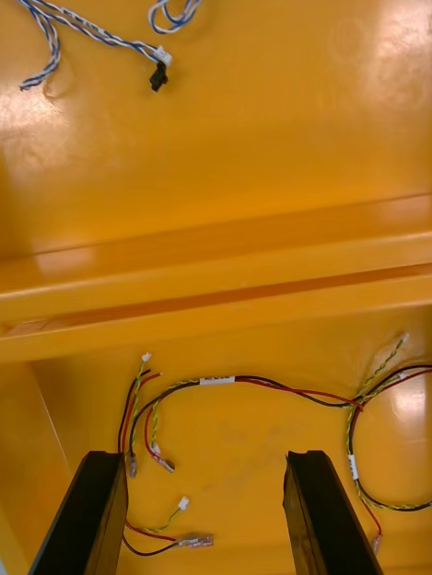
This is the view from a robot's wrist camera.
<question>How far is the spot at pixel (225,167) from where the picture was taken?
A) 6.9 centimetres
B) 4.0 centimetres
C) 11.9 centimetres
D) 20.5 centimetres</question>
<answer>D</answer>
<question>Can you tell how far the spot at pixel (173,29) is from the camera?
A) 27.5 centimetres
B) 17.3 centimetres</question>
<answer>B</answer>
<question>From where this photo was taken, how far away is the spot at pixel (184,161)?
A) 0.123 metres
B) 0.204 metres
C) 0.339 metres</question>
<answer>B</answer>
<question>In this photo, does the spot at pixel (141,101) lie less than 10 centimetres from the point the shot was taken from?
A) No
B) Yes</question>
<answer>A</answer>
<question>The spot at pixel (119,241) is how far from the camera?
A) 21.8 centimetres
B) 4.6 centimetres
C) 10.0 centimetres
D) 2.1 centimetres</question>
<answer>A</answer>
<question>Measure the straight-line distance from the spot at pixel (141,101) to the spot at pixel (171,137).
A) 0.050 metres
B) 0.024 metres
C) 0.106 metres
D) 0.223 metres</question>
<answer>B</answer>
